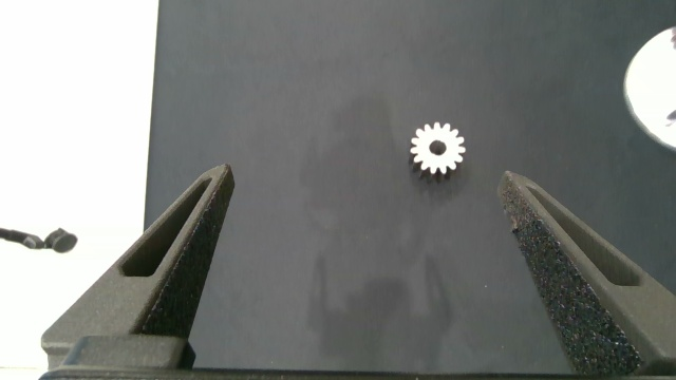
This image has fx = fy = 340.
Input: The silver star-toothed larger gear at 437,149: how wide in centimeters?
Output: Around 4.9 cm
